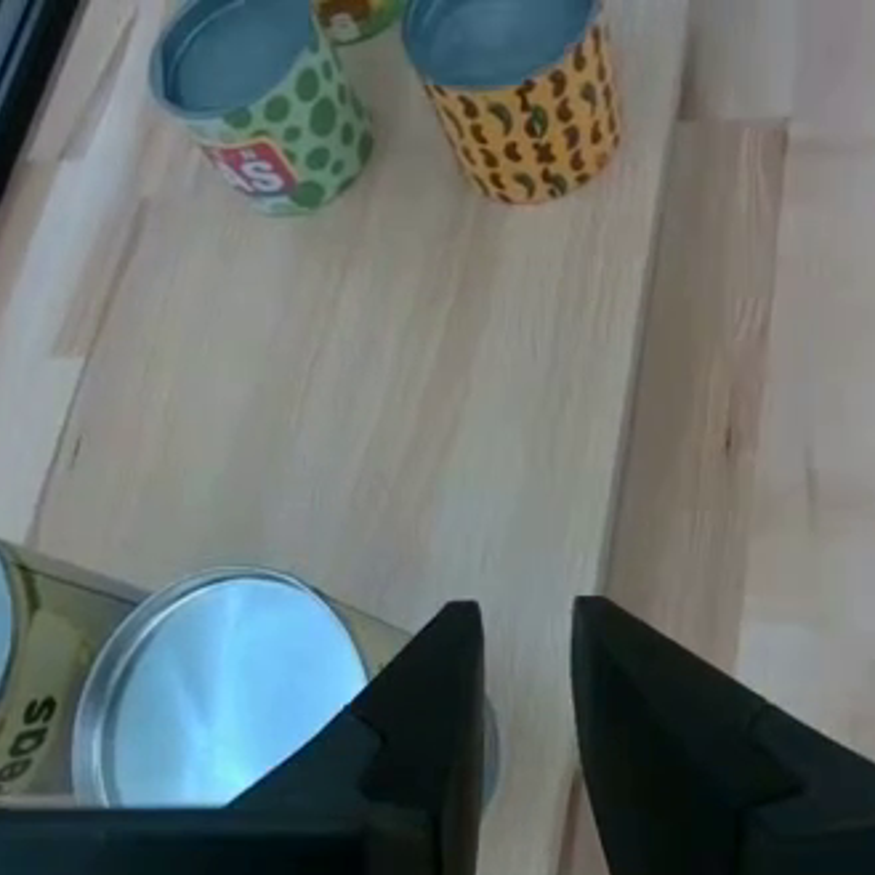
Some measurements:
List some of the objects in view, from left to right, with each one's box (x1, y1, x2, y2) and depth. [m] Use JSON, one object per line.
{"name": "metal tin can", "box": [72, 569, 412, 809], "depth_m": 0.179}
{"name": "metal tin can", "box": [149, 0, 375, 215], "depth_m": 0.290}
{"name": "metal tin can", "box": [402, 0, 620, 205], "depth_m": 0.262}

